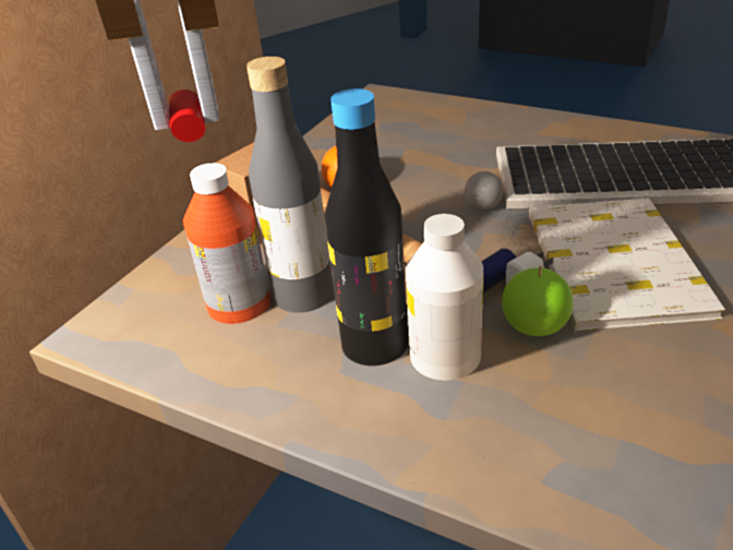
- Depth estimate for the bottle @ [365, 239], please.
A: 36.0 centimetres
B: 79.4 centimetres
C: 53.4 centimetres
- C: 53.4 centimetres
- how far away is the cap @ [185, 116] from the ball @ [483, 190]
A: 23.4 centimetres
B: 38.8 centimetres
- B: 38.8 centimetres
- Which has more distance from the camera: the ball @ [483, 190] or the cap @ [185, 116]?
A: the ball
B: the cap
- A: the ball
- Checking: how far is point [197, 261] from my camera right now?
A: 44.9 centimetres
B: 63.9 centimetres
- B: 63.9 centimetres
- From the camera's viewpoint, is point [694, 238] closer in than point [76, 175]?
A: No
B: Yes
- B: Yes
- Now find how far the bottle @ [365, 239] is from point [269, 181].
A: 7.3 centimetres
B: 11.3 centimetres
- B: 11.3 centimetres
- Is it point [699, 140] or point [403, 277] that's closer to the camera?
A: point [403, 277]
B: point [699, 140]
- A: point [403, 277]
